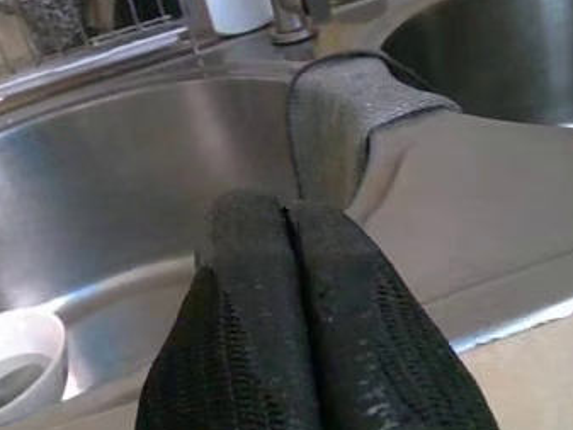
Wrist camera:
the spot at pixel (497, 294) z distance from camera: 8.2 inches
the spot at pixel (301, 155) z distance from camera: 18.2 inches
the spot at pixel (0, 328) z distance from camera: 19.2 inches
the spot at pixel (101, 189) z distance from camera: 21.3 inches
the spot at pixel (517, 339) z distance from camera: 7.5 inches
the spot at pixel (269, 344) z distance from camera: 2.6 inches
